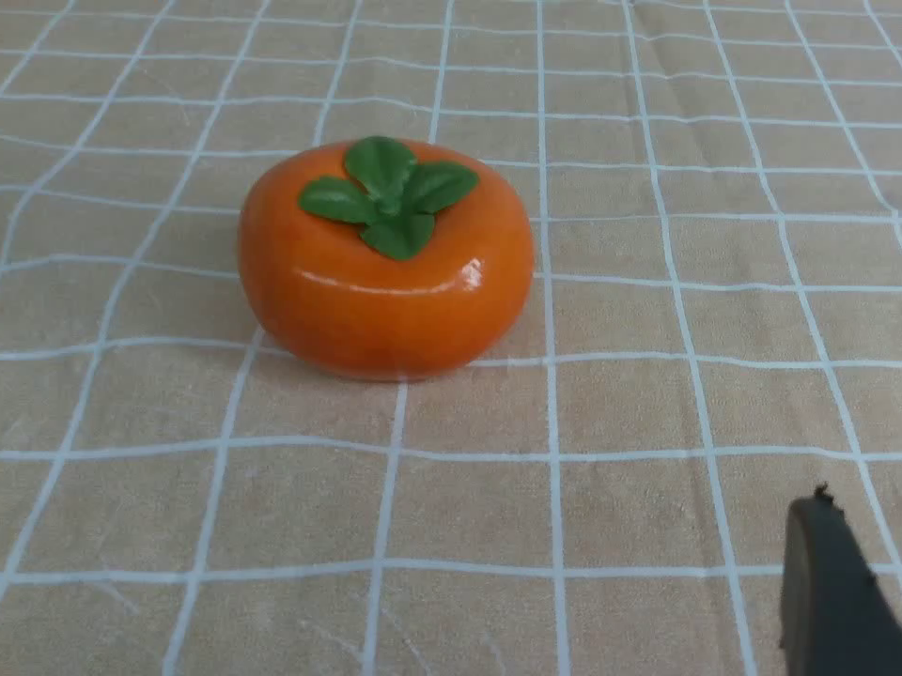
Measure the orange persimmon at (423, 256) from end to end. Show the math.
Physical size ≈ 8.8 cm
Endpoints: (239, 263), (532, 253)
Apparent size = sqrt((532 - 239)^2 + (263 - 253)^2) = 293 px
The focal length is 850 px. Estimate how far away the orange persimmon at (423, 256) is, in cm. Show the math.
Distance = focal length * physical size / apparent size = 850 * 8.8 / 293 = 25.5 cm
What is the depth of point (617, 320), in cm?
31.1
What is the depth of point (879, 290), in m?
0.333
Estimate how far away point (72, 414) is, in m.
0.262
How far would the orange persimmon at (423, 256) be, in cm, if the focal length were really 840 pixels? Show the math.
Distance = focal length * physical size / apparent size = 840 * 8.8 / 293 = 25.2 cm
